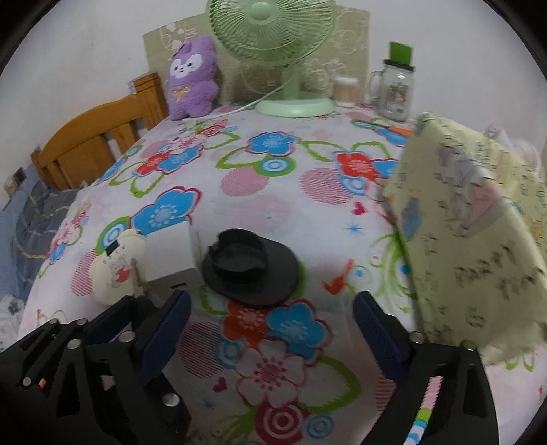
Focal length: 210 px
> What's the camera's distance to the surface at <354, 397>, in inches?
Approx. 3.4 inches
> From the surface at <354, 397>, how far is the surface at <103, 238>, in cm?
Approx. 27.1 centimeters
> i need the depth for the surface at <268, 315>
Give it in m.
Approx. 0.126 meters
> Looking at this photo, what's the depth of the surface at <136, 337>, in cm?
Approx. 6.4 centimeters
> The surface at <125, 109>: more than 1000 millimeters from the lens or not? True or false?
False
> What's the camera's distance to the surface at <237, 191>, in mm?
Approx. 209 millimeters
